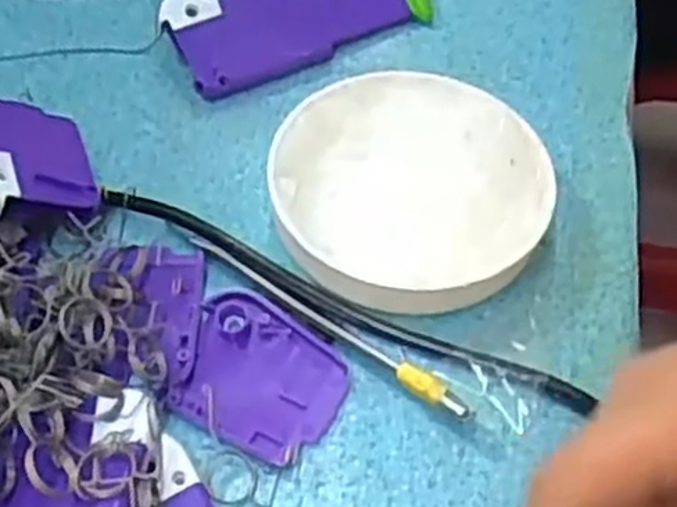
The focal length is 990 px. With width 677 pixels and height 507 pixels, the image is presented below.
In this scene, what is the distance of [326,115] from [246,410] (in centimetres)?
12.8

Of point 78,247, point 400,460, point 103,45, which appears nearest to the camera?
point 400,460

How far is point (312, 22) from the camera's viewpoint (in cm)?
44.8

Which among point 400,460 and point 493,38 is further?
point 493,38

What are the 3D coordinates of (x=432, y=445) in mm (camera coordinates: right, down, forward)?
(32, 66, 342)

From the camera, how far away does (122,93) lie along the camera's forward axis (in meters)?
0.435

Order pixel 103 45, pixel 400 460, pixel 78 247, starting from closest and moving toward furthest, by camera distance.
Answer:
pixel 400 460 < pixel 78 247 < pixel 103 45

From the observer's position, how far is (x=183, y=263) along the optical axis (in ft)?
1.243

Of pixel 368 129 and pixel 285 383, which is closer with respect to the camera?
pixel 285 383

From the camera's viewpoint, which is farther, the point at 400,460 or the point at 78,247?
the point at 78,247

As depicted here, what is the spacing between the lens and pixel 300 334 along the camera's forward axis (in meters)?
0.360

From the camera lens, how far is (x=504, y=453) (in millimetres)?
341

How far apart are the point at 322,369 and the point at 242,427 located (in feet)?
0.116

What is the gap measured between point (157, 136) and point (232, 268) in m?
0.081

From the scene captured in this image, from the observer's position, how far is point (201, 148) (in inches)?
16.43

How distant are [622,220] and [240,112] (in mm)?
165

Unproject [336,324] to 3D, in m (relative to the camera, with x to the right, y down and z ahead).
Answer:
(-0.001, 0.026, 0.361)

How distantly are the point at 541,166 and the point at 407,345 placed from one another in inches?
3.48

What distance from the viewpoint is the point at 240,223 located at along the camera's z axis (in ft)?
1.299

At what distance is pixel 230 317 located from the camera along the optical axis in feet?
1.193

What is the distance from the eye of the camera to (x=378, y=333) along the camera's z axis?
1.180ft

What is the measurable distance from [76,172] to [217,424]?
0.117 meters

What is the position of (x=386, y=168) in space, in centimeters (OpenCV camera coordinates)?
(1.8, -3.4, 39.2)
